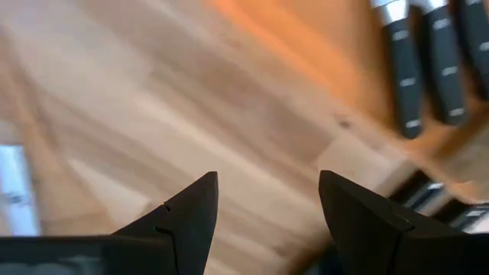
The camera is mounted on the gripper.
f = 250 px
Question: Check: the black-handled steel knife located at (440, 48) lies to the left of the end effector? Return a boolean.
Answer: false

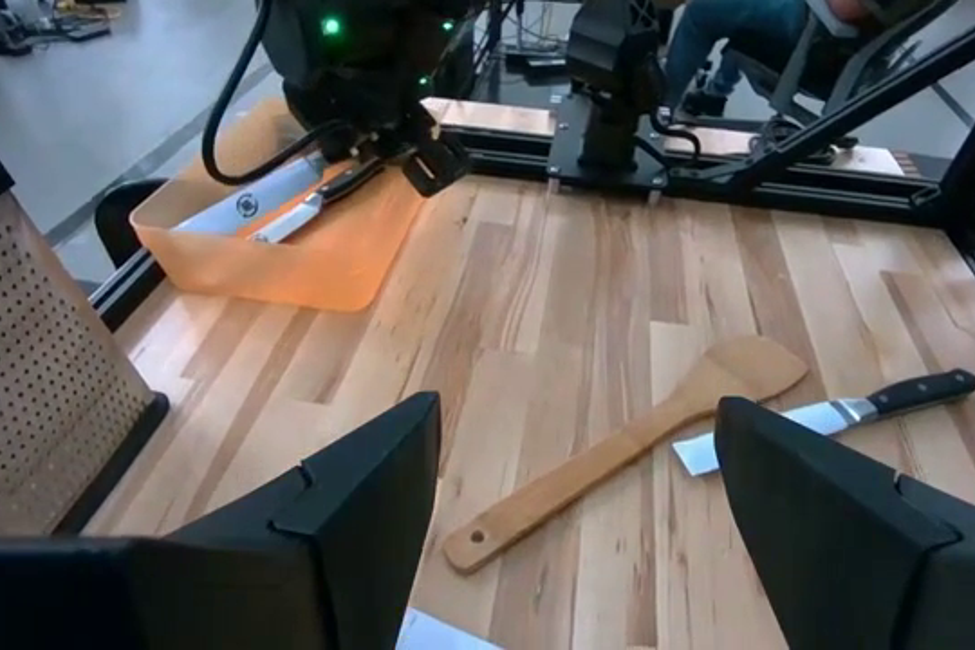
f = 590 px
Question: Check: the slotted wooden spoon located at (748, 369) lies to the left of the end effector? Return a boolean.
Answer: false

